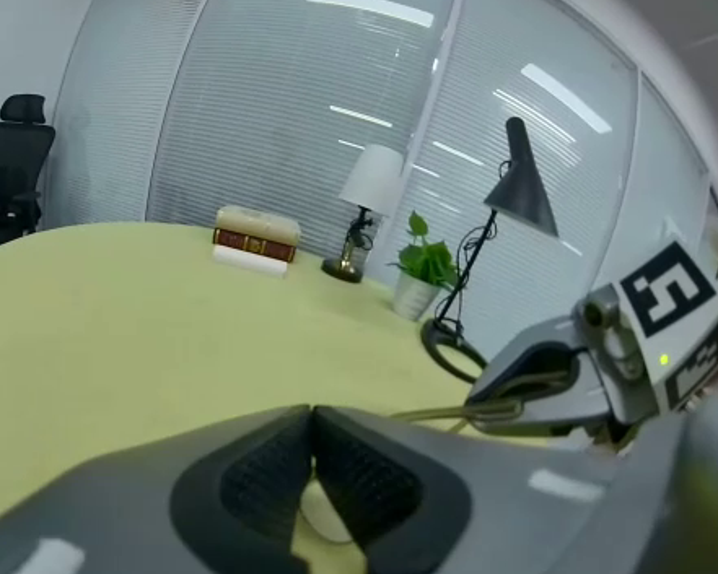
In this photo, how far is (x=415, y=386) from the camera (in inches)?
13.14

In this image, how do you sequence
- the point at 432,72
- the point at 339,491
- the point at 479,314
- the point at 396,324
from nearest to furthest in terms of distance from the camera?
the point at 339,491 < the point at 396,324 < the point at 432,72 < the point at 479,314

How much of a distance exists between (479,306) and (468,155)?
24.33 inches

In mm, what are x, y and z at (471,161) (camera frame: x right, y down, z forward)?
(450, -475, 883)

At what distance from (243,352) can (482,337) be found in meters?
1.114

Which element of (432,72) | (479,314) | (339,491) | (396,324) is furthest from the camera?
(479,314)

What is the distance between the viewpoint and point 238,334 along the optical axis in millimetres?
279

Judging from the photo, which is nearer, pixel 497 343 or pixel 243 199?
pixel 243 199

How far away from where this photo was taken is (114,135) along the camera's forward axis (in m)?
0.733

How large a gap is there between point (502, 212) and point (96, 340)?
568mm

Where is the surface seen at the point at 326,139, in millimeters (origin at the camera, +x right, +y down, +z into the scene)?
(-105, -564, 842)

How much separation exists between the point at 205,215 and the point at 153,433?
1.025 m

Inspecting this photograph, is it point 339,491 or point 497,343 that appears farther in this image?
point 497,343

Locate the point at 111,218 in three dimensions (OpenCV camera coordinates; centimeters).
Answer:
(-129.3, -37.4, 86.7)

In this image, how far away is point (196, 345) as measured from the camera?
0.225 m

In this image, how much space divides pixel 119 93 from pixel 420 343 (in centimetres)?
171.3

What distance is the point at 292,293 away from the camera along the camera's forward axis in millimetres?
467

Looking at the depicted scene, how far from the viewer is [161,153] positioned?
79.9 cm

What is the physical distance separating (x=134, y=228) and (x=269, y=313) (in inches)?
18.03

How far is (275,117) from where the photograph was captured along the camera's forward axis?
0.803 metres

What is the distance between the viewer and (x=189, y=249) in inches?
18.22

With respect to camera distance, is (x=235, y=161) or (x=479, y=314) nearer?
(x=235, y=161)

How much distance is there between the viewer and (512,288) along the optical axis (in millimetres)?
1041
